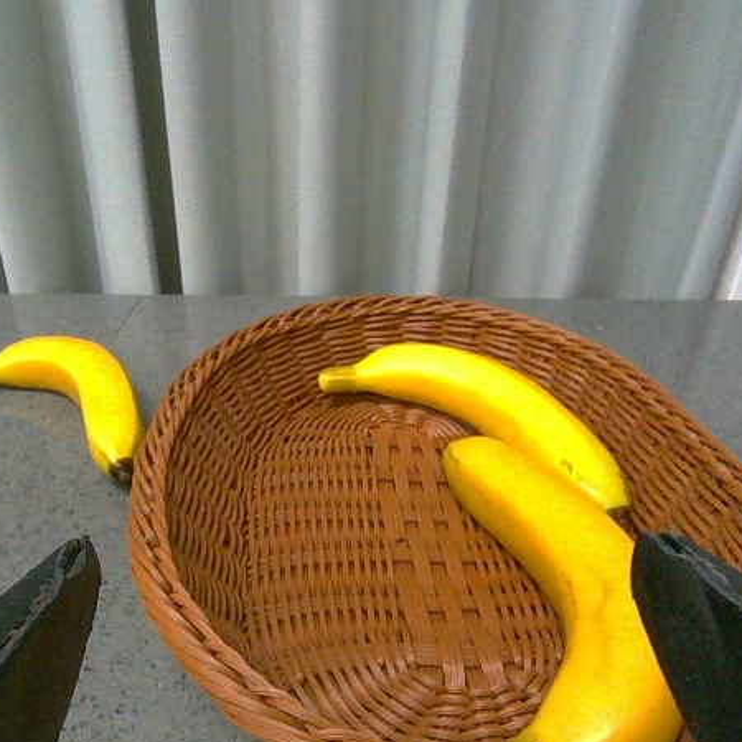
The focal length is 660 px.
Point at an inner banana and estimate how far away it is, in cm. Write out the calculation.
Pixel: (488, 406)
Edge pixels: (367, 357), (617, 463)
Apparent size = sqrt((617 - 367)^2 + (463 - 357)^2) = 272 px
Actual size ≈ 15.8 cm
Depth = focal length * actual size / apparent size = 660 * 15.8 / 272 = 38.3 cm
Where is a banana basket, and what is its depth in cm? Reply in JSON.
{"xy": [208, 543], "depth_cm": 29.3}
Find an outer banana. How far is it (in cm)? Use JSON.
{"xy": [569, 610], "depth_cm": 24.5}
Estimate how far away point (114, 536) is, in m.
0.34
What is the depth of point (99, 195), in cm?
62.1
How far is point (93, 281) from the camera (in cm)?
68.2
